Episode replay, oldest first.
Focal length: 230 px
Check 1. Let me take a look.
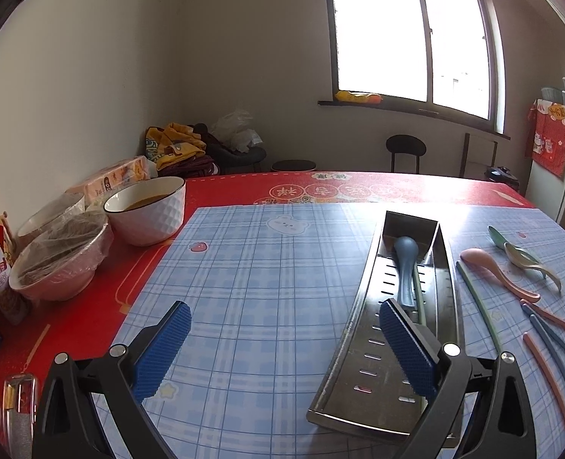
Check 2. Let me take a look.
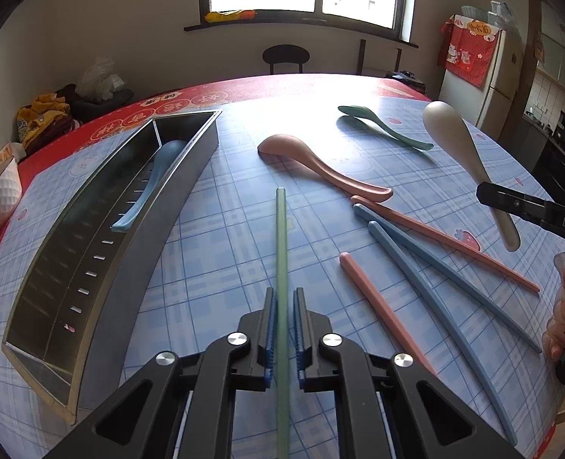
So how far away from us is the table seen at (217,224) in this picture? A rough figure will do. roughly 7 inches
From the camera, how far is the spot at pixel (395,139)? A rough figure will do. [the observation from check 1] roughly 45 inches
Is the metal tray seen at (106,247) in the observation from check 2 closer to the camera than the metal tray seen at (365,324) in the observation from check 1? yes
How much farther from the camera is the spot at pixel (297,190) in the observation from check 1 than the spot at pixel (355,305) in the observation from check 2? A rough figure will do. 14 inches
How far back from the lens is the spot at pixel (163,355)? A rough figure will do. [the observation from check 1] roughly 3 inches
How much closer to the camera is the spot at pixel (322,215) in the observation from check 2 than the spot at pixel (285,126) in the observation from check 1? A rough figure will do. 40 inches
